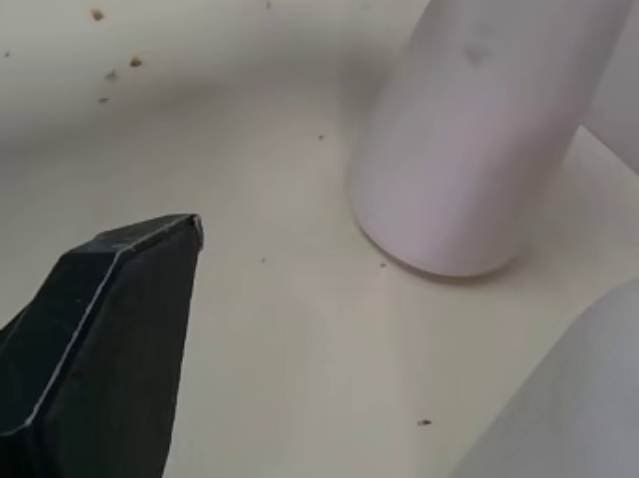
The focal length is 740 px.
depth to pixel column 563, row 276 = 32.0cm.
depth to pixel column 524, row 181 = 25.9cm.
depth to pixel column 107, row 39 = 33.8cm.
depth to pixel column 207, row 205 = 29.2cm.
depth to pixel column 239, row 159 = 31.3cm.
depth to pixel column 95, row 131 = 30.1cm.
